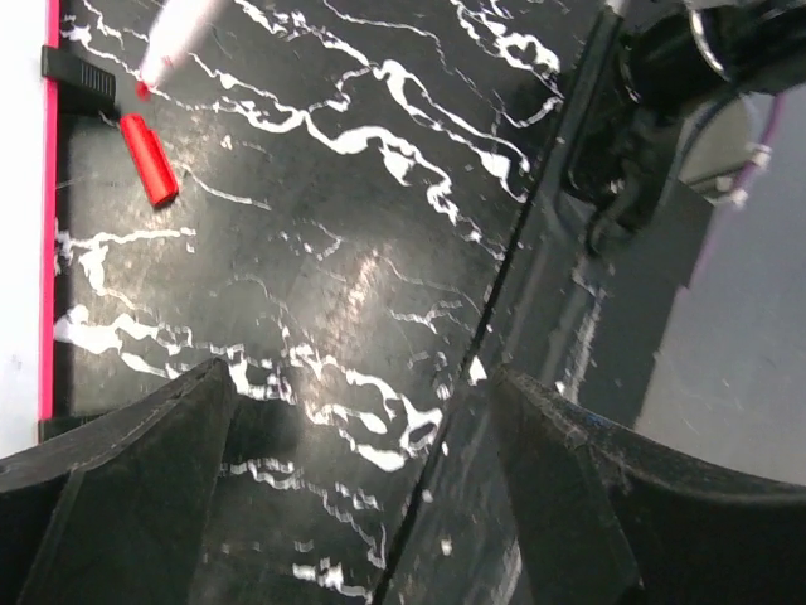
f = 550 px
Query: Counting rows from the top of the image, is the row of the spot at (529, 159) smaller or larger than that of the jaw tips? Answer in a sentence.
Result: The row number is smaller for the spot at (529, 159).
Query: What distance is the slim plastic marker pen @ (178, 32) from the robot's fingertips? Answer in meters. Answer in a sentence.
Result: The gap from the gripper tips to the slim plastic marker pen @ (178, 32) is around 0.215 m.
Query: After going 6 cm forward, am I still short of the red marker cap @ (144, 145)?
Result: yep
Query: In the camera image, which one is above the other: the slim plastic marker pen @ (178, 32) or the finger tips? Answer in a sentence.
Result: In the camera image, the slim plastic marker pen @ (178, 32) is above the finger tips.
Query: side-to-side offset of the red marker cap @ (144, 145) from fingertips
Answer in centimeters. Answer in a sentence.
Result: Taken left-right from the claw, the red marker cap @ (144, 145) is located 10.1 cm to the left.
